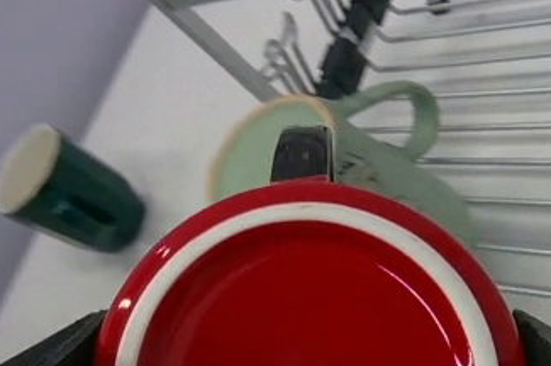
If you use the sage green cup @ column 375, row 165 as a reference, is the dark teal cup @ column 51, row 185 on the left or the right in the photo? -> Left
Check this for me: is the dark teal cup @ column 51, row 185 narrower than 20 centimetres? -> Yes
Seen from the camera, does the sage green cup @ column 375, row 165 have to move closer or farther to get over to the dark teal cup @ column 51, row 185? -> Farther
